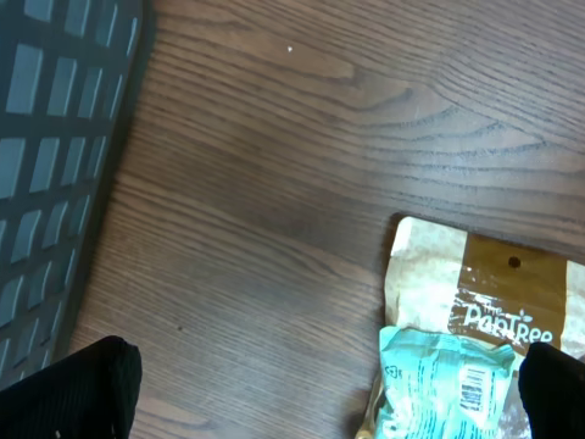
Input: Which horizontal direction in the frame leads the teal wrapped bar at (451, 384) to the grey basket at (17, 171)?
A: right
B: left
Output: B
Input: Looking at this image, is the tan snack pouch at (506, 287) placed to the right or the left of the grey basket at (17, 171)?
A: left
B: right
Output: B
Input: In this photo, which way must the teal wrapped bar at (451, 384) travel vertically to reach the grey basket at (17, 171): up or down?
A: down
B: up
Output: B
